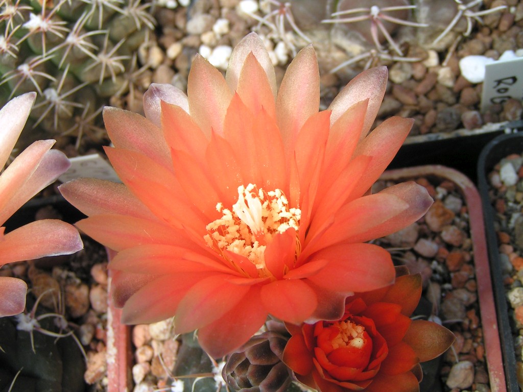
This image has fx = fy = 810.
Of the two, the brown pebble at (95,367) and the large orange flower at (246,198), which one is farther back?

brown pebble

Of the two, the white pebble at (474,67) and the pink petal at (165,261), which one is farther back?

white pebble

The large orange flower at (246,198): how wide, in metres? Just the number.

0.050

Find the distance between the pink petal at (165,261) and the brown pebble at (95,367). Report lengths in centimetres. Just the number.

5.3

